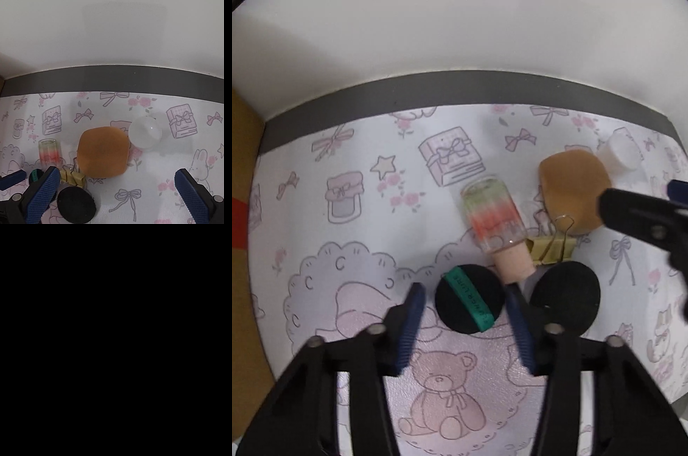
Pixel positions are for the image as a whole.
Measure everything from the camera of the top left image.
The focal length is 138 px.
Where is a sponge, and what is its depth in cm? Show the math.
Pixel: (103, 153)
Edge pixels: (76, 152), (129, 152)
Apparent span = 129 - 76 = 53 px
True span ≈ 6.3 cm
Depth = focal length * true span / apparent span = 138 * 6.3 / 53 = 16.4 cm
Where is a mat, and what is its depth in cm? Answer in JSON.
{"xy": [161, 211], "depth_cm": 14.4}
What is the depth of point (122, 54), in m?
0.18
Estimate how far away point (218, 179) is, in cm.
13.9
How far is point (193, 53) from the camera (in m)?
0.14
